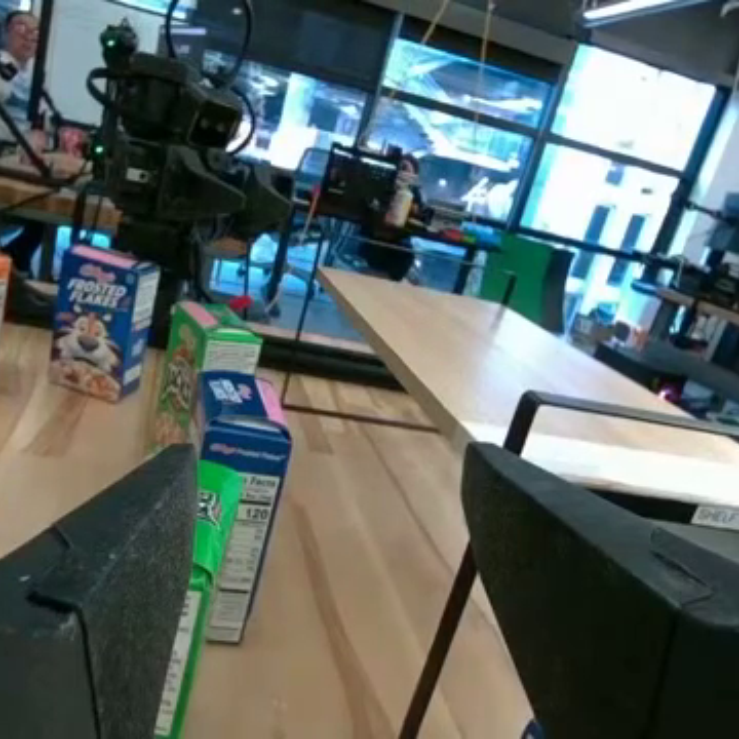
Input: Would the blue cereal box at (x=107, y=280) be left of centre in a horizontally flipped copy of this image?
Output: No.
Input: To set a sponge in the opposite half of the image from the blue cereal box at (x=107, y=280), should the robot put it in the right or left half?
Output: Right.
